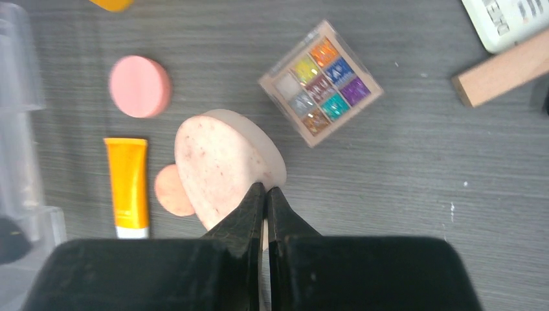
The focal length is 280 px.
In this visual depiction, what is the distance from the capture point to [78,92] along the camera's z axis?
0.942 feet

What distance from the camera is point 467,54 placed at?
202mm

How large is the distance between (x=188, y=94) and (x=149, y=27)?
7.1 centimetres

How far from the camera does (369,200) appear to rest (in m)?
0.238

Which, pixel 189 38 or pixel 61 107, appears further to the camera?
pixel 61 107

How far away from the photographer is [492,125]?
0.206m

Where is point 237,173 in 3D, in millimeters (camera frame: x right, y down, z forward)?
(-17, 8, 147)

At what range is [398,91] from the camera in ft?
0.711

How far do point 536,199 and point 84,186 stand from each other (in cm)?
42.0

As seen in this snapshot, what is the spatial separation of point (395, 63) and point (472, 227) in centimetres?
14.5

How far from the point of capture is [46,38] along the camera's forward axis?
11.16 inches

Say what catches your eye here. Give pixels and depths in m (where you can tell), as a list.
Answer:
- peach compact (169, 190): 0.276 m
- eyeshadow palette (320, 82): 0.224 m
- wooden block (502, 71): 0.187 m
- pink compact (140, 86): 0.251 m
- white cap (132, 233)
- large round beige puff (223, 162): 0.152 m

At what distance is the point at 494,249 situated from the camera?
8.75 inches

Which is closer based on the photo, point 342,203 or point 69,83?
point 342,203

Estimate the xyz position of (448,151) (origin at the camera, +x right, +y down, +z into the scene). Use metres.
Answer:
(0.138, -0.006, 0.217)

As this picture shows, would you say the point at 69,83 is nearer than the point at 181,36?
No

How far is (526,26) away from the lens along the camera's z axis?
187 mm

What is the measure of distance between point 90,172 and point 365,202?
285mm
